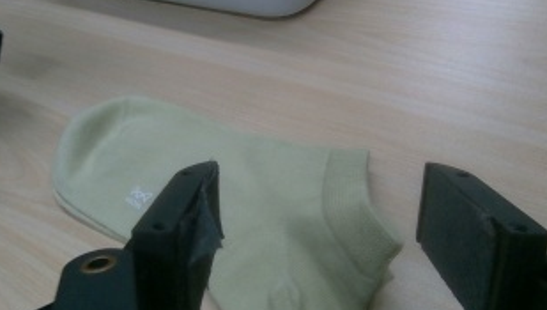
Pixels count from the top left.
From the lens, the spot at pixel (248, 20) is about 296 mm away.
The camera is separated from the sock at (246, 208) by 181 mm.
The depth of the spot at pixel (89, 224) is 194 mm.
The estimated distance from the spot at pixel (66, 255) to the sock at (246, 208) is 89 mm.
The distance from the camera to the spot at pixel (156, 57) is 286 mm.
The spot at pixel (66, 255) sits 184 mm from the camera.
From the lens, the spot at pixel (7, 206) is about 213 mm away.
